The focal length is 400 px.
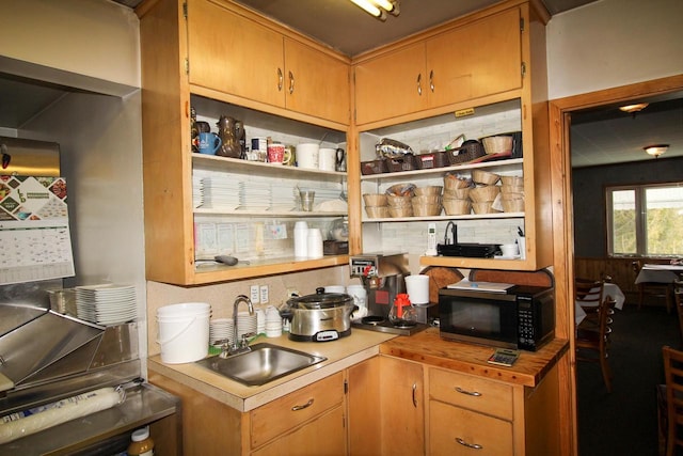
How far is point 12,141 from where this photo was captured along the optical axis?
244cm

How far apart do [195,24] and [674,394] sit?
3322mm

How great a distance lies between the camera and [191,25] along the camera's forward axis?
71.4 inches

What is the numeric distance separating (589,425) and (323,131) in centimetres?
297

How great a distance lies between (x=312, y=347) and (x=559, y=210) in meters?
1.55

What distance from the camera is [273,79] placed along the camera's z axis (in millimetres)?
2184

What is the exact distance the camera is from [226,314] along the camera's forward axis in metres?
2.33

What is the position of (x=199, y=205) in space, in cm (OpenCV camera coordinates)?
(-70, -11, 197)

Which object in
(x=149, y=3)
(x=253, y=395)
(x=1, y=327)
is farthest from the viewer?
(x=1, y=327)

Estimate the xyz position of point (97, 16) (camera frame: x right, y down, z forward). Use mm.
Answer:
(-1145, -992, 1883)

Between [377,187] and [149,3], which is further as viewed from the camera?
[377,187]

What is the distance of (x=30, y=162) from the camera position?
246cm

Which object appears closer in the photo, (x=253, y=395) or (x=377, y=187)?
(x=253, y=395)

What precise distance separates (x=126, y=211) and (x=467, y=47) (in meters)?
2.04

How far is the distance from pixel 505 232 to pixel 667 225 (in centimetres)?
679

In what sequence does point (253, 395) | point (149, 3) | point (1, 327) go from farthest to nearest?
point (1, 327)
point (149, 3)
point (253, 395)

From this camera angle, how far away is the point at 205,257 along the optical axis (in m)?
2.20

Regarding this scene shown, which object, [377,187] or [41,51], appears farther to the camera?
[377,187]

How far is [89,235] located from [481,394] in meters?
2.37

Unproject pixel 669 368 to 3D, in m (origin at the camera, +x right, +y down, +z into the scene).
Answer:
(1.81, 0.78, 2.21)

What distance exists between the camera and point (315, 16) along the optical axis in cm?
217

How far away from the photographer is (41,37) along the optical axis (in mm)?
1704

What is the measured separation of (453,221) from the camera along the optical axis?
2555 millimetres
